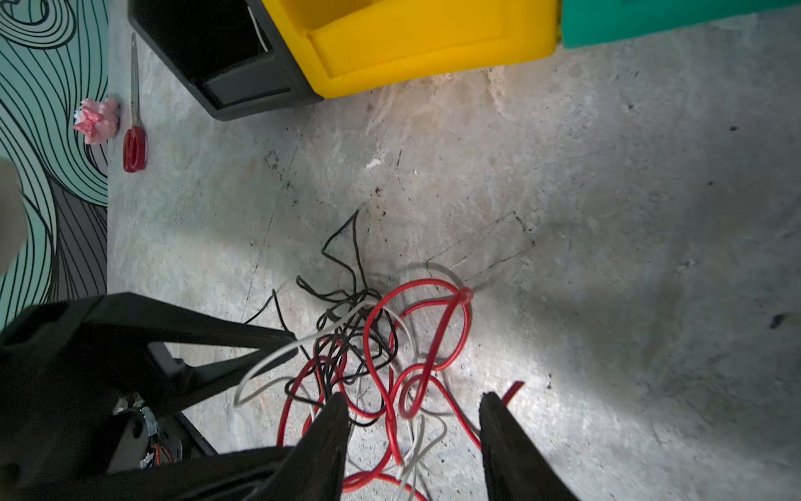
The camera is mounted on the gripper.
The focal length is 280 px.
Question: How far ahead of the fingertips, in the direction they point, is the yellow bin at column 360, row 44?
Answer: 89 millimeters in the pointing direction.

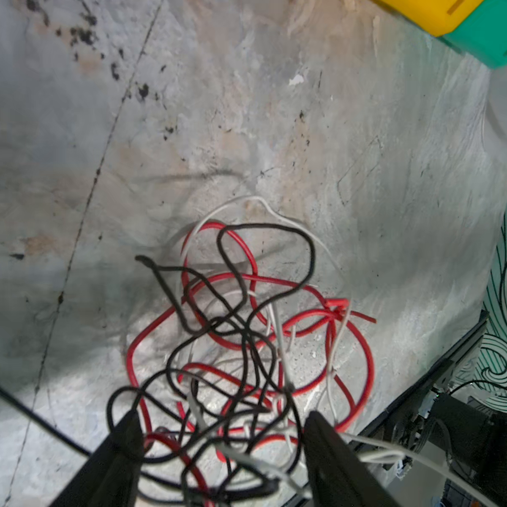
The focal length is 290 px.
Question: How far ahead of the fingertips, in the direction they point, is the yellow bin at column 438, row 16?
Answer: 134 millimeters in the pointing direction.

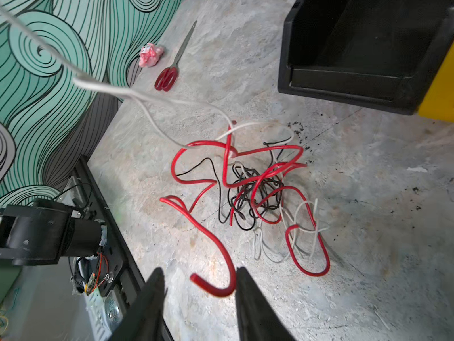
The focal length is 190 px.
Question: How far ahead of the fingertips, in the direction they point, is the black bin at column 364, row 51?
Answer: 180 millimeters in the pointing direction.

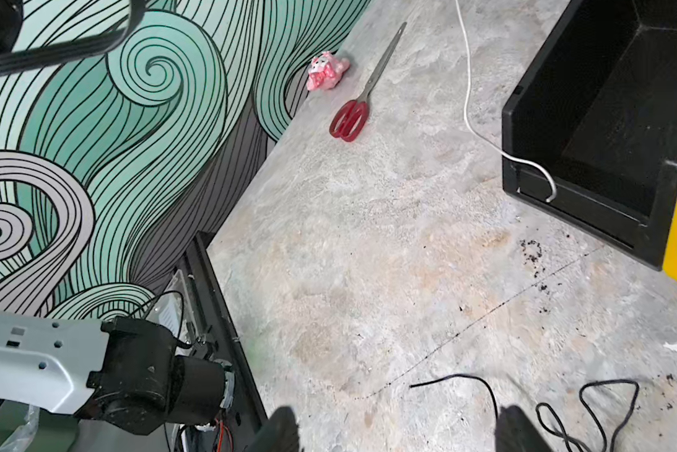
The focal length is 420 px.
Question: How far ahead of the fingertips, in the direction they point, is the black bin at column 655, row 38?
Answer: 280 millimeters in the pointing direction.

